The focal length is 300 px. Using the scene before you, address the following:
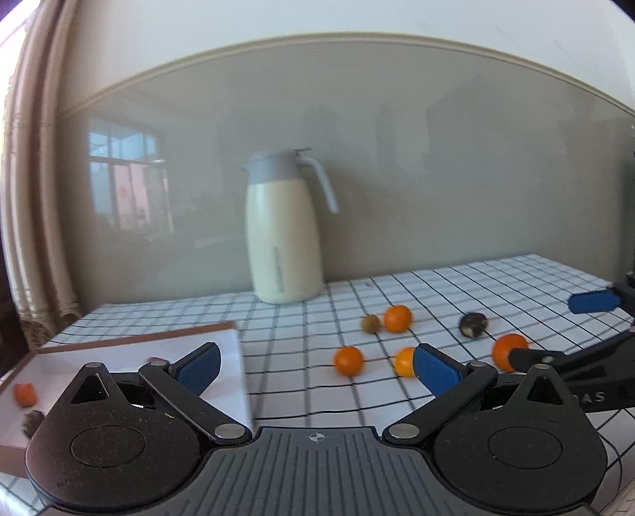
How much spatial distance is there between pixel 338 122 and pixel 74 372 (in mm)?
666

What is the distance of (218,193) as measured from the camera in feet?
1.964

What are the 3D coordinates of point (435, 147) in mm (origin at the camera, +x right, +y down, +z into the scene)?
(269, -289, 593)

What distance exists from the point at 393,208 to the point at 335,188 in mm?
133

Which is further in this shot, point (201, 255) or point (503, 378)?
point (201, 255)

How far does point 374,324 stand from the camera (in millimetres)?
386

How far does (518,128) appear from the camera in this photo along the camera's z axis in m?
0.583

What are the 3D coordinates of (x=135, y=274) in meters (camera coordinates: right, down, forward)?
(-0.442, 0.002, 0.627)

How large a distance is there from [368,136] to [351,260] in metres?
0.275

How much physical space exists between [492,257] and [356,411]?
1.978 ft

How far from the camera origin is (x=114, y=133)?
0.546 metres

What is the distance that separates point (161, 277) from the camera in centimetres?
63.3

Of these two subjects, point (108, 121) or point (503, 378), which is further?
point (108, 121)

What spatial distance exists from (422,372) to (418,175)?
1.894ft

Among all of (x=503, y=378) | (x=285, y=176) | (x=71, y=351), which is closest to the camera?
(x=503, y=378)

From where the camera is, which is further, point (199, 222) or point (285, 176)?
point (199, 222)

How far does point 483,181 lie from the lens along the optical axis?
614 mm

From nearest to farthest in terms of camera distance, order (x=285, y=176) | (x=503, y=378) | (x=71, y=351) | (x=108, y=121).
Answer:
(x=503, y=378) → (x=71, y=351) → (x=285, y=176) → (x=108, y=121)

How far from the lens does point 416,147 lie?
0.592 m

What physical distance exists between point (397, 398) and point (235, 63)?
0.705 meters

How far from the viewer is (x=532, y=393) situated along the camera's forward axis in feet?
0.232

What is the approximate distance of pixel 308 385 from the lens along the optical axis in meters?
0.297

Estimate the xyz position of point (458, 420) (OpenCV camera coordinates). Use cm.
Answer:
(3.5, 3.6, 6.0)
